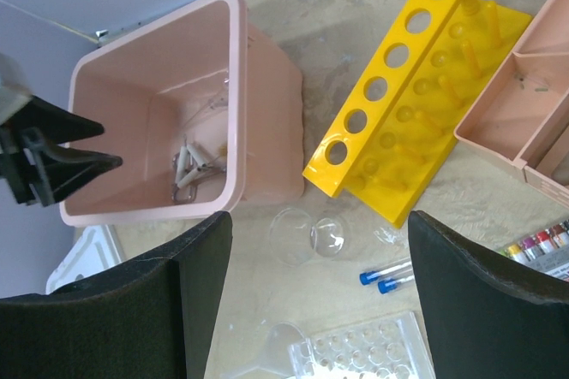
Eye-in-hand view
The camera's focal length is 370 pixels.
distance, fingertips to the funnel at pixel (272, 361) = 0.356 m.
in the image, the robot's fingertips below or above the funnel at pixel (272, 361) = Above.
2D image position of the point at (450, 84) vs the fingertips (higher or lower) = Higher.
